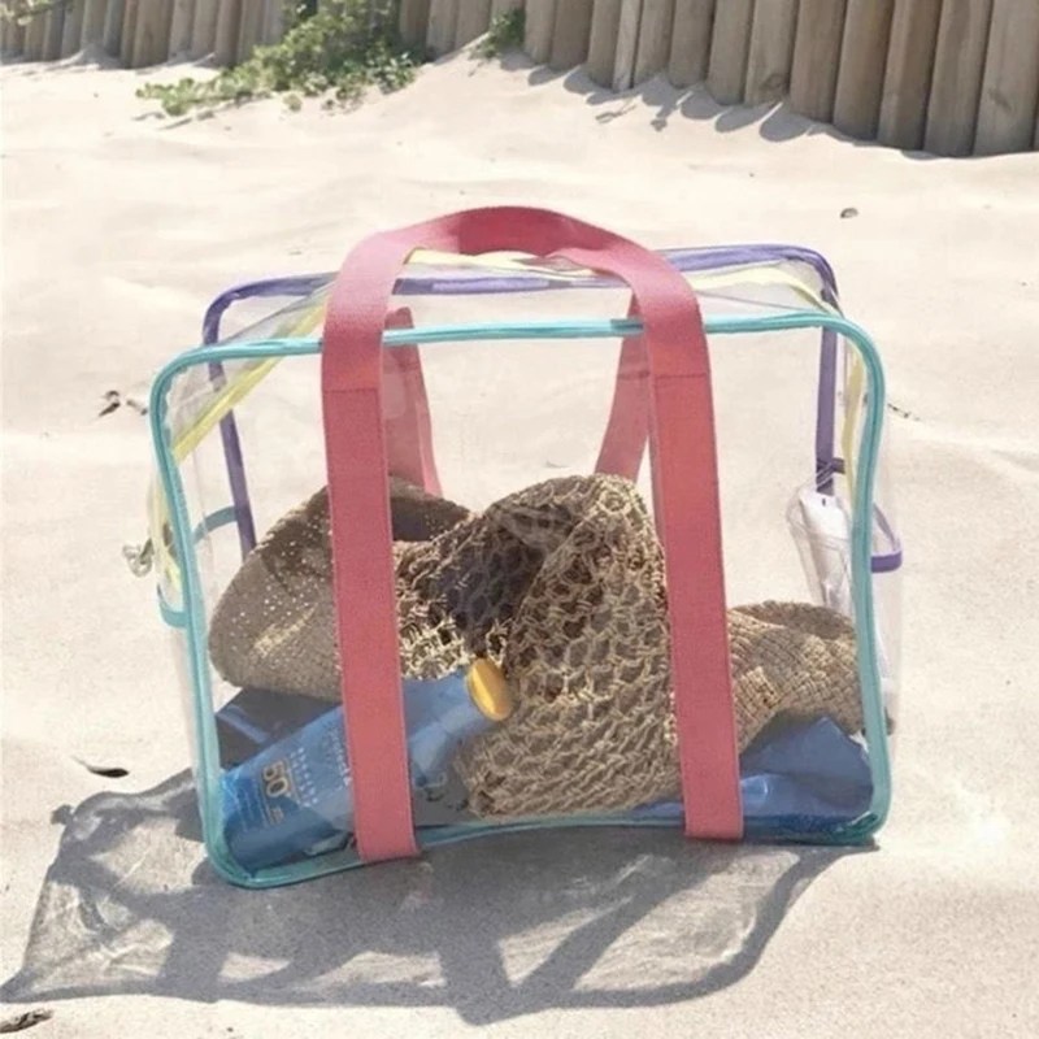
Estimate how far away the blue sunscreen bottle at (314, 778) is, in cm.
149.4
